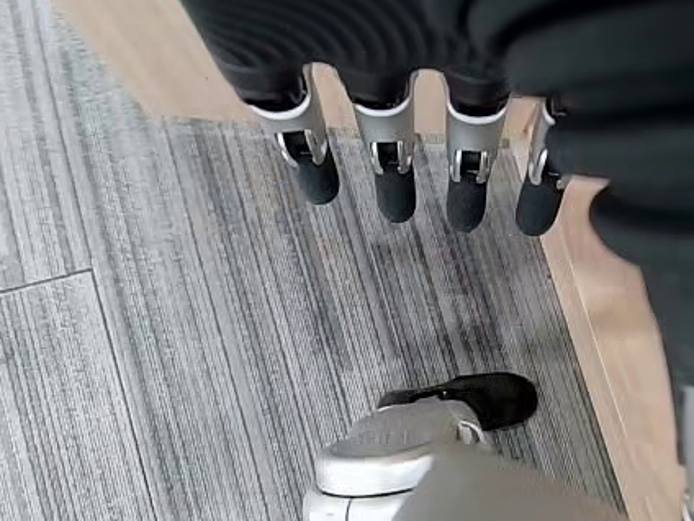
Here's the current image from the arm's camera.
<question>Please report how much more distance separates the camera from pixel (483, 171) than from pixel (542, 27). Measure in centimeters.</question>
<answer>~12 cm</answer>
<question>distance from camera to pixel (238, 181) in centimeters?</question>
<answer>~66 cm</answer>
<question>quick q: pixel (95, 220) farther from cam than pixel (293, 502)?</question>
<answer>Yes</answer>
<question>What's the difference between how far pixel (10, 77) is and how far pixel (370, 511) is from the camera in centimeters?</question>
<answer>~46 cm</answer>
